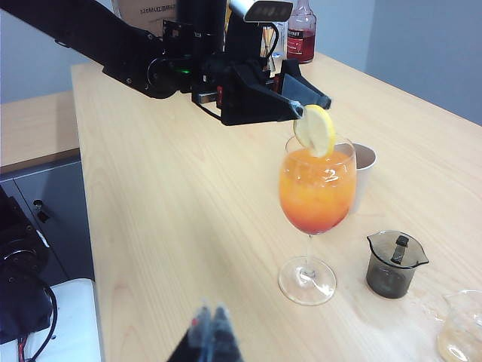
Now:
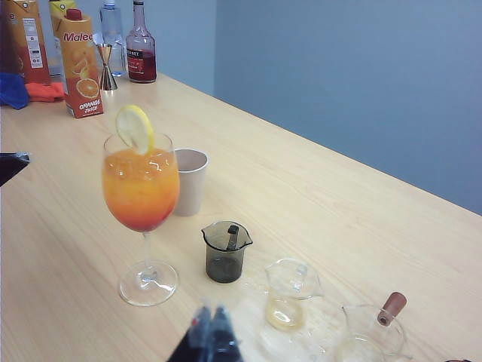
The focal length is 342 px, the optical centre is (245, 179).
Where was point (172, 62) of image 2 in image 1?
[325, 36]
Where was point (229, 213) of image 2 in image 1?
[393, 217]
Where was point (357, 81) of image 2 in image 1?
out of view
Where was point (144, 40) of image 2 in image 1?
[307, 19]
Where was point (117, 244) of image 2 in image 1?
[276, 234]
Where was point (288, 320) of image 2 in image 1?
[464, 359]
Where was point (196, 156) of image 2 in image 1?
[362, 152]
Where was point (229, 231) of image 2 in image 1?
[397, 242]
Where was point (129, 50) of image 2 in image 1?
[290, 31]
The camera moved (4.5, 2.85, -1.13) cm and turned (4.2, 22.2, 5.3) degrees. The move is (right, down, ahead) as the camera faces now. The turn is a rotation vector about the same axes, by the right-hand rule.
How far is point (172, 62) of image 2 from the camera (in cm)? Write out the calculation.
In image 1: (325, 36)
Lens distortion: small
Without the rotation = (325, 36) rotated by (-4.2, -22.2, -5.3) degrees = (178, 65)
Disparity in x = 178 - 172 = 6 px, too small to triangulate
Depth by eye ≈ 249.0 cm
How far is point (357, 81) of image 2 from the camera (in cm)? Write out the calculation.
In image 1: out of view, so can't triangulate
Depth by eye ≈ 177.4 cm
